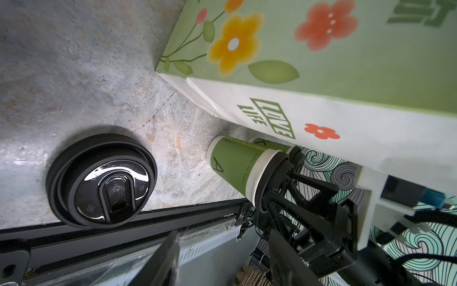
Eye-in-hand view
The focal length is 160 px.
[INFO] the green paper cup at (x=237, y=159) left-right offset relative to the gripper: 1.8 cm right
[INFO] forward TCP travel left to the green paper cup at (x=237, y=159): 14.3 cm
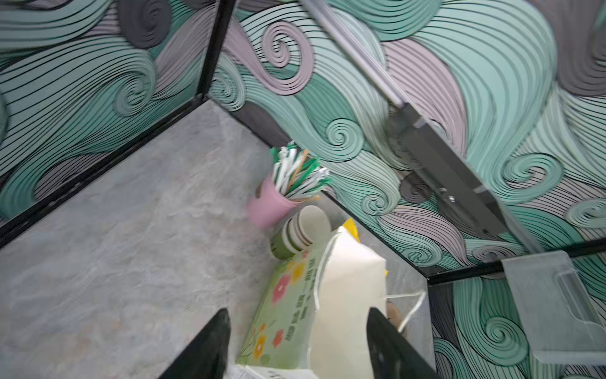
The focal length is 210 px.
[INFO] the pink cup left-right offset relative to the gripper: 7.4 cm left
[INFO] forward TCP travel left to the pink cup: 38.6 cm
